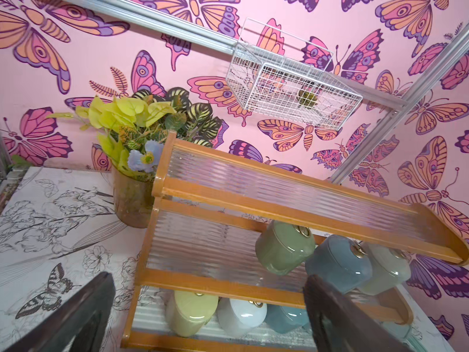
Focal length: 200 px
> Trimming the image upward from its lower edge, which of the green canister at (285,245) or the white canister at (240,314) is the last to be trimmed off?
The green canister.
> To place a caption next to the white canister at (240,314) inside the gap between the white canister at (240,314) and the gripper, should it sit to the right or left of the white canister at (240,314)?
Left.
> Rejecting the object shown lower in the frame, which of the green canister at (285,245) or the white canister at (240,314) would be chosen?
The green canister.
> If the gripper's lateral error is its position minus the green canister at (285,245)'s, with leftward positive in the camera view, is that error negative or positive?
Positive.
